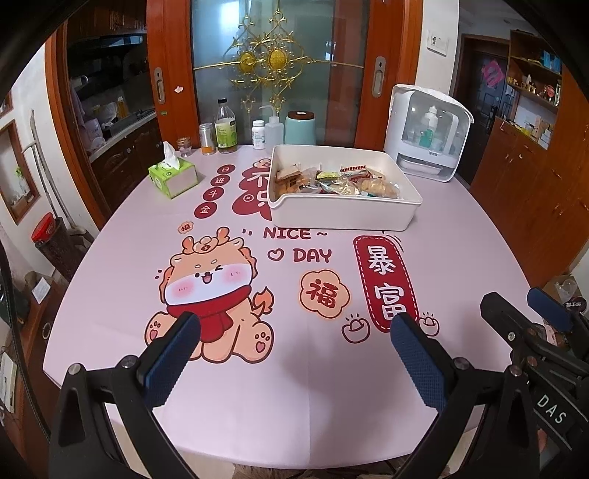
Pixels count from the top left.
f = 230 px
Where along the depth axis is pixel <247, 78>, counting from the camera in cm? 61.6 centimetres, roughly.
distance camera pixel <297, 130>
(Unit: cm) Somewhere near 64.9 centimetres.
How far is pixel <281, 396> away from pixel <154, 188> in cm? Looks like 63.9 centimetres.
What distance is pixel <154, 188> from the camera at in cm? Depth: 57.4 centimetres.
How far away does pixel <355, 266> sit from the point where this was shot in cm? Its depth is about 39.5 centimetres.
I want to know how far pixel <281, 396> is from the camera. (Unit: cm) I'd say 24.7 centimetres.
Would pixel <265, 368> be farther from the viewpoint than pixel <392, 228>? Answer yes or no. No.
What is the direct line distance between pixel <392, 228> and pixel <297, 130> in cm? roughly 43.4 centimetres
